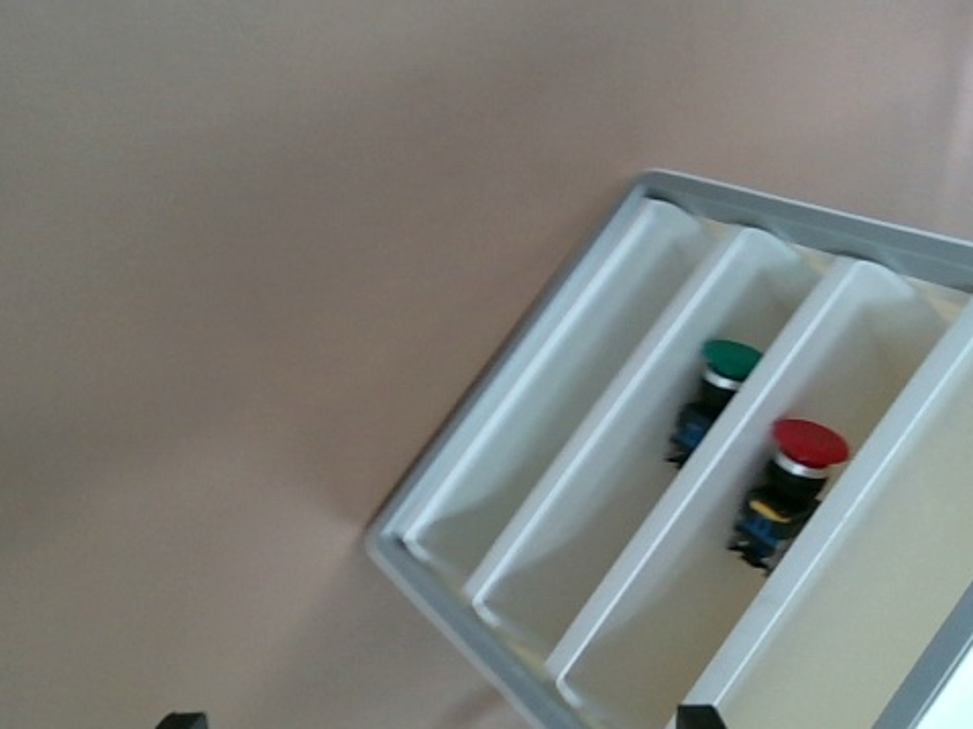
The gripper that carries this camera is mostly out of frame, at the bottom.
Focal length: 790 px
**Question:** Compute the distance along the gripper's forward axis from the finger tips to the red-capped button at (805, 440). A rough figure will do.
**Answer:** approx. 23 cm

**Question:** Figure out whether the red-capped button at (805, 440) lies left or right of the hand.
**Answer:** right

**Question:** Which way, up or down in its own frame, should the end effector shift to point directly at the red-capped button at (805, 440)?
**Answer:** up

